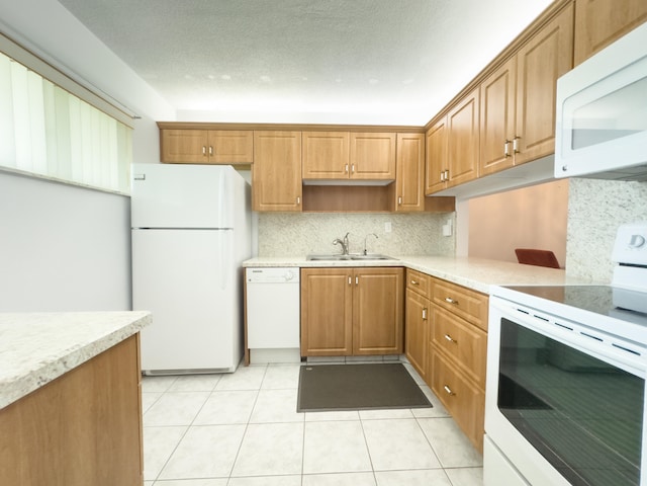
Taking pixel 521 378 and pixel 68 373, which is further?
pixel 521 378

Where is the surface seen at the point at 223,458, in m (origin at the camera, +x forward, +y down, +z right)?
(1.50, 1.12, -0.52)

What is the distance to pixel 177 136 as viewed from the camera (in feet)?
8.85

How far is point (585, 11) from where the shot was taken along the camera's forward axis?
46.6 inches

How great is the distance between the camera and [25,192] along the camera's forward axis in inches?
56.7

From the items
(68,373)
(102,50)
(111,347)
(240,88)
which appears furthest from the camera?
(240,88)

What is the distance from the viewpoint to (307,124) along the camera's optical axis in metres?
2.73

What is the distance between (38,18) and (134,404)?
2081mm

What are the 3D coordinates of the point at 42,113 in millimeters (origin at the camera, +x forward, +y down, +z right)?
(1517, -681, -1483)

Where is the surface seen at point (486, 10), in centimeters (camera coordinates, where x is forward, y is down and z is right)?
(171, -138, 97)

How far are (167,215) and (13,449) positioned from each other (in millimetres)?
1995

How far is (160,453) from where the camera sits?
154 cm

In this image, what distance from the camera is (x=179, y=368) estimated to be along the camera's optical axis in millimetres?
2295

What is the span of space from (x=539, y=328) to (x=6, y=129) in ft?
7.80

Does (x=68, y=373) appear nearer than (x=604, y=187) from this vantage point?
Yes

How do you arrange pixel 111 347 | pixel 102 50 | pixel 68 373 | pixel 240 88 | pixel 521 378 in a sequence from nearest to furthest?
pixel 68 373 < pixel 111 347 < pixel 521 378 < pixel 102 50 < pixel 240 88

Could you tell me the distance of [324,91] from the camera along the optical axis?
2.66 metres

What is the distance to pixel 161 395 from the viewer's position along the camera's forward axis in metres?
2.08

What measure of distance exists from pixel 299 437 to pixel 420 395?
36.3 inches

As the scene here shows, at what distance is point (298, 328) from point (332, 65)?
7.15ft

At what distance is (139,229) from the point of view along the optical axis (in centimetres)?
222

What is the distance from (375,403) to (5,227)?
228cm

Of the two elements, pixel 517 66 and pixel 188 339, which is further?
pixel 188 339
